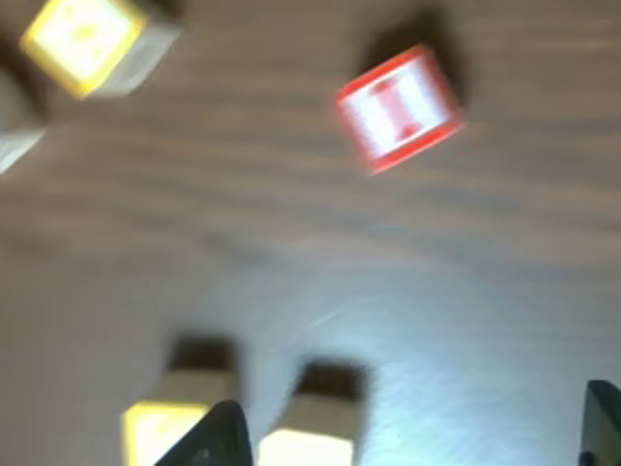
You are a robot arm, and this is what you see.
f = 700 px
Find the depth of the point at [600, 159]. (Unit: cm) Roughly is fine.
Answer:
Around 23cm
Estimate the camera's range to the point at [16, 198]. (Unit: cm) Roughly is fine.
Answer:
Around 29cm
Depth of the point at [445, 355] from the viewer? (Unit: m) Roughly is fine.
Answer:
Around 0.26m
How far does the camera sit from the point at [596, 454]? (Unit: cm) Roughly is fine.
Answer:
Around 8cm
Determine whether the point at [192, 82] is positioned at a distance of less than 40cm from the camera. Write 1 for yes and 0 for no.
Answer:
1
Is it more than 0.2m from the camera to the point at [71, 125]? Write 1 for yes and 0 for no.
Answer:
1
